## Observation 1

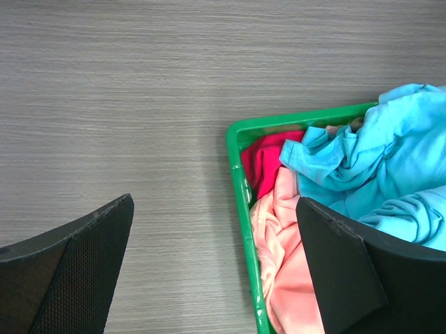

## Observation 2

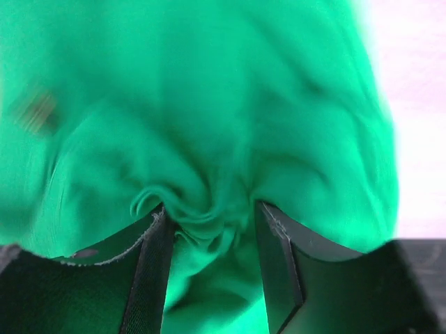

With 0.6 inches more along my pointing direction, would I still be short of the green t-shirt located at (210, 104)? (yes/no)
yes
